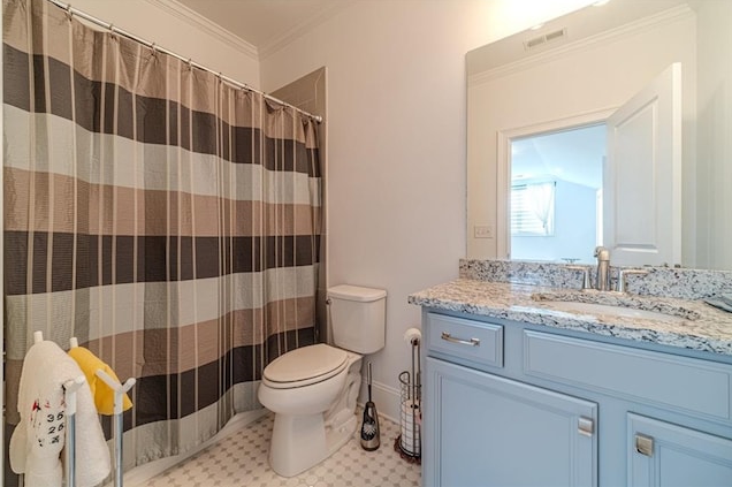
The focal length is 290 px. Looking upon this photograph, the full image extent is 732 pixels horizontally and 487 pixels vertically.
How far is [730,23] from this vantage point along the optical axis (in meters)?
0.93

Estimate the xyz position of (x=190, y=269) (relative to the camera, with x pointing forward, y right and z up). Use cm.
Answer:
(130, -77, -12)

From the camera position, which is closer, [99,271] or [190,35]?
[99,271]

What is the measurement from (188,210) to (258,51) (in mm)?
1654

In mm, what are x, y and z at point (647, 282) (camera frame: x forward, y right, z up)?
(1027, 983, -136)

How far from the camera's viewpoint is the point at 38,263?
37.6 inches

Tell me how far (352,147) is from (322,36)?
80 cm

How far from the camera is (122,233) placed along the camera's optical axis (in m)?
1.16

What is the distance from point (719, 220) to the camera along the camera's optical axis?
94 centimetres

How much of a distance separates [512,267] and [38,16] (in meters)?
1.94

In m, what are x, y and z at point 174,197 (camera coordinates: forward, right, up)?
(1.26, -0.82, 0.20)

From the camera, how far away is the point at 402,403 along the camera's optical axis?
1446 mm

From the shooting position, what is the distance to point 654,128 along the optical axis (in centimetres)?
102

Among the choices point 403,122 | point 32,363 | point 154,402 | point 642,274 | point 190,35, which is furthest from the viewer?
point 190,35

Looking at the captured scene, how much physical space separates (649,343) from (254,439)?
1.70m

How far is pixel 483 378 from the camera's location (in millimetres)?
903

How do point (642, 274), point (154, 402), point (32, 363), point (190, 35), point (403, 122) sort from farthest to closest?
point (190, 35)
point (403, 122)
point (154, 402)
point (642, 274)
point (32, 363)

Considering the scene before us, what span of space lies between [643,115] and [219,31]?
7.98 ft

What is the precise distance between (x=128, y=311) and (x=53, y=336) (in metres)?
0.22

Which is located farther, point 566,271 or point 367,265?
point 367,265

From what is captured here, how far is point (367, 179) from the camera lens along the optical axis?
1.74m

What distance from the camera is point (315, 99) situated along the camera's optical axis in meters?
1.97

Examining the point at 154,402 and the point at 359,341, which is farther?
the point at 359,341
